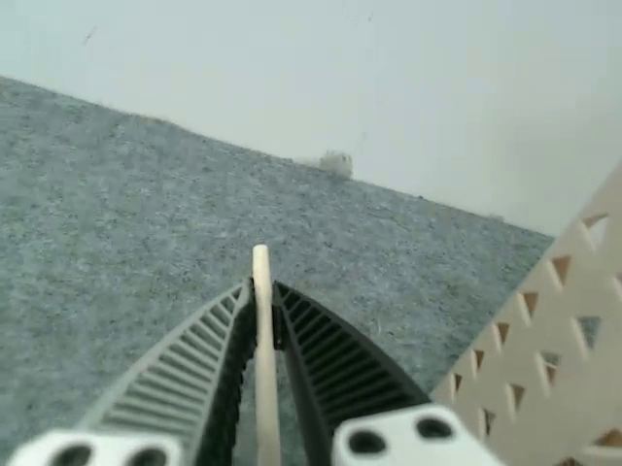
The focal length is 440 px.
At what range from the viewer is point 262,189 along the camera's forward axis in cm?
32.3

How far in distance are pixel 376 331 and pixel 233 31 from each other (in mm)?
236

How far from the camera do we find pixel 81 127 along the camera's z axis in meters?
0.295

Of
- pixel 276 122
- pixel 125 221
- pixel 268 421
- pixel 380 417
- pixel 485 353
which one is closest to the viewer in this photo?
pixel 380 417

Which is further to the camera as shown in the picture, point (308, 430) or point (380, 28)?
point (380, 28)

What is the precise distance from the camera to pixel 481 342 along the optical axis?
0.568ft

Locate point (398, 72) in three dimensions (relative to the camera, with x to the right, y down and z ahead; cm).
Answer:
(7.4, -12.1, 34.1)

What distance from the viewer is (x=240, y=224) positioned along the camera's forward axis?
28.6cm

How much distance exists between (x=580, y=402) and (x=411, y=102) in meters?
0.282

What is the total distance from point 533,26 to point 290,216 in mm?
216

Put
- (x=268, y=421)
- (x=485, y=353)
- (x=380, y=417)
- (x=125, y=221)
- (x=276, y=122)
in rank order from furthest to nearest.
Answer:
(x=276, y=122)
(x=125, y=221)
(x=485, y=353)
(x=268, y=421)
(x=380, y=417)

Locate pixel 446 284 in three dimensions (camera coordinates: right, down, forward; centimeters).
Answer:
(10.2, 4.0, 31.3)

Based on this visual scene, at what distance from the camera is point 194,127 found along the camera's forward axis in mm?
358

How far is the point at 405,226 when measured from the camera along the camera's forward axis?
1.159ft

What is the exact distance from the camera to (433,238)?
1.157 feet

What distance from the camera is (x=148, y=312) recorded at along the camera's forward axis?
0.207 metres

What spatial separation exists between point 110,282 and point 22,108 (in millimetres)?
156

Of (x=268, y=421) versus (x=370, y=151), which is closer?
(x=268, y=421)

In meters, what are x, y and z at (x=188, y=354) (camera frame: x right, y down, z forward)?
(-0.024, 0.027, 0.094)

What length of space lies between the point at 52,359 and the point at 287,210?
0.179 meters

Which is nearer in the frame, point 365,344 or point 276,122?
point 365,344

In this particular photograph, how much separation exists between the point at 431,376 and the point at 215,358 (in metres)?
0.183

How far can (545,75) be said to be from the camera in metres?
0.332
